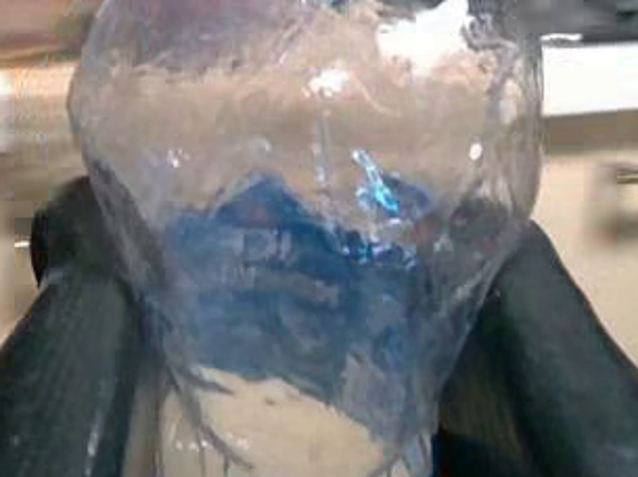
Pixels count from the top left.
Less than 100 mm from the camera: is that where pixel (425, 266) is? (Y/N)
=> Y
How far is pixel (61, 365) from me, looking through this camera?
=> roughly 66 mm
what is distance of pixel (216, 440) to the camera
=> roughly 77 mm
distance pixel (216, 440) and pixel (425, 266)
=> roughly 24 mm
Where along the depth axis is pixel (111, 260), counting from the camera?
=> roughly 77 mm
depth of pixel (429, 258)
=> roughly 73 mm
